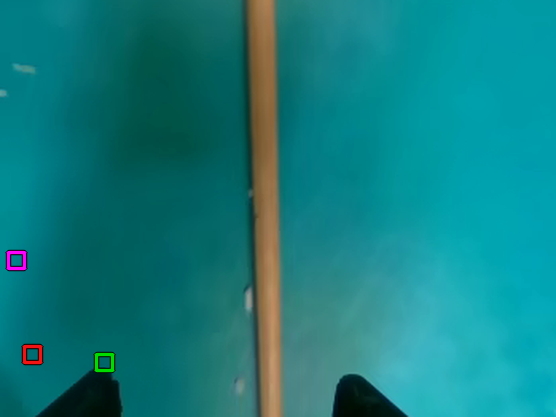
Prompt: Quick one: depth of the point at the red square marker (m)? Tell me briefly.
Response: 0.144 m from the camera.

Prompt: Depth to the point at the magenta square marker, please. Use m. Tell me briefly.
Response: 0.135 m from the camera.

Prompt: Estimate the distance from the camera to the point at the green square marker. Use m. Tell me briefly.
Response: About 0.147 m from the camera.

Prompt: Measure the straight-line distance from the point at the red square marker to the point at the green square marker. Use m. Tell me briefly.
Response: Roughly 0.021 m.

